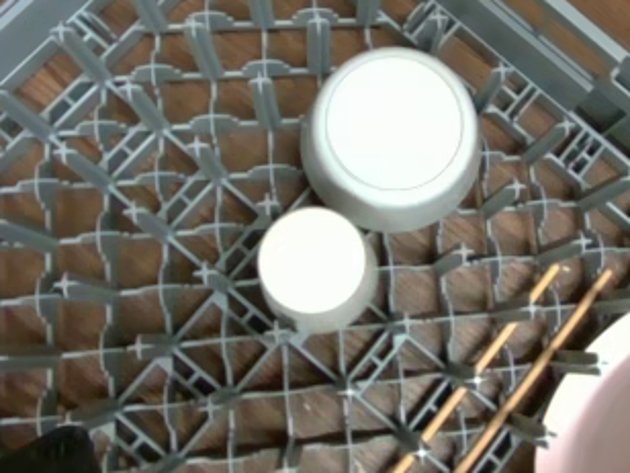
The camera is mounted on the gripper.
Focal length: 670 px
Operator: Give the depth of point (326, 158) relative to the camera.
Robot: 0.395 m
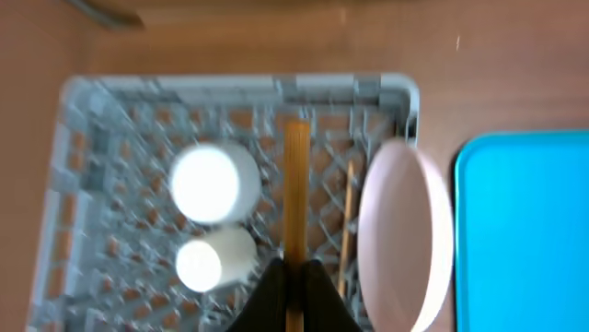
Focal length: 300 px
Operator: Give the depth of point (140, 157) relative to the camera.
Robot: 0.502 m
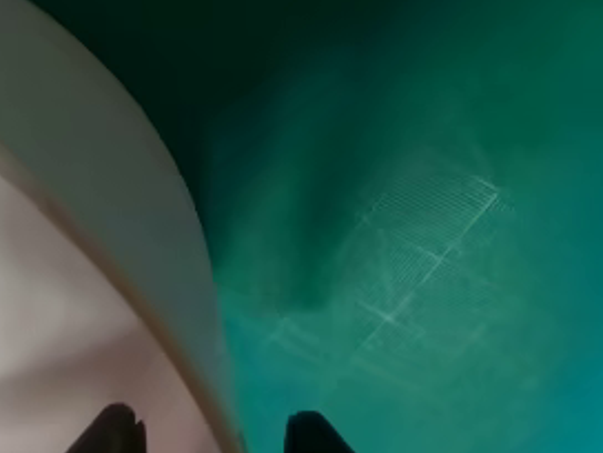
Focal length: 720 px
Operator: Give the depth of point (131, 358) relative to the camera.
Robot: 0.115 m
